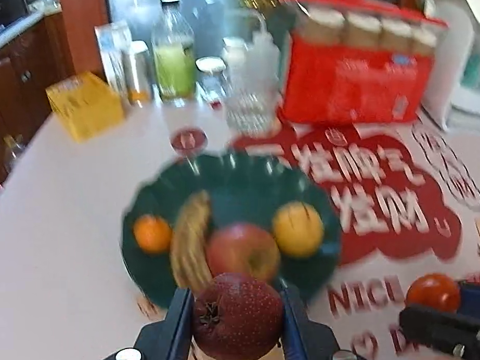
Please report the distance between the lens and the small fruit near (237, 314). 10.1 cm
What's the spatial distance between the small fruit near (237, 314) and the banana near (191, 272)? 19.6 cm
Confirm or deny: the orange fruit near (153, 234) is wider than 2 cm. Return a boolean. true
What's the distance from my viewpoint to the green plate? 40.5 cm
